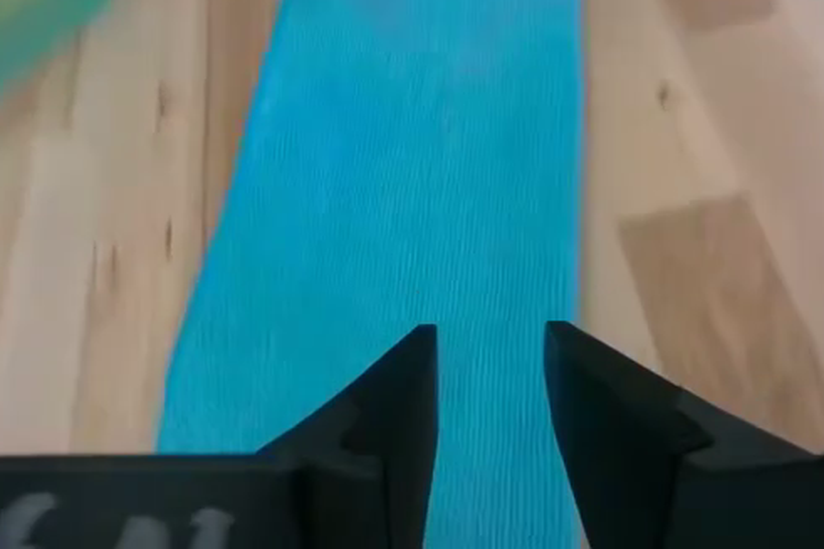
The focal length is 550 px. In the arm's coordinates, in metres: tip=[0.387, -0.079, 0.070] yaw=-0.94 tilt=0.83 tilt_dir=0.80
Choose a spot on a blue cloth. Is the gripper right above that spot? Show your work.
Blue cloth: pixel (401, 220)
Where the gripper would land: (514, 415)
Error right in the picture ~ -0.040 m
Error up in the picture ~ 0.075 m
Picture right, in the arm's axes = (cos(yaw), sin(yaw)) = (cos(-0.94), sin(-0.94)) = (0.590, -0.808)
Picture up, in the arm's axes = (-sin(yaw), cos(yaw)) = (0.808, 0.590)
Move = error right * picture right + error up * picture up = -0.040 * (0.590, -0.808) + 0.075 * (0.808, 0.590) = (0.037, 0.077) m
Goal = tip + move = (0.387, -0.079) + (0.037, 0.077) = (0.424, -0.002) m
Length of the move = sqrt(0.037**2 + 0.077**2) = 0.085 m
Lined up (within 0.02 m)? 0.085 >= 0.02, so no
